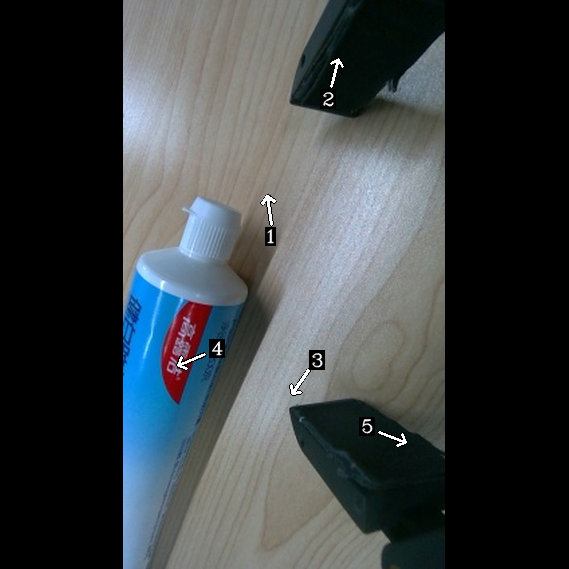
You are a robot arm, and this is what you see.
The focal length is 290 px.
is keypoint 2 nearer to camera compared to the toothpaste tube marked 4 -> yes
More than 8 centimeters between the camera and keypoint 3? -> yes
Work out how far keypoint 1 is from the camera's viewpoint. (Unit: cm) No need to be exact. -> approx. 11 centimeters
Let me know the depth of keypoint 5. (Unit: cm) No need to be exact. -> approx. 6 centimeters
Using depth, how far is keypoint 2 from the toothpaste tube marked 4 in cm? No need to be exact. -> approx. 9 centimeters
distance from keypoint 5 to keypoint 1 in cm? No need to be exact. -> approx. 9 centimeters
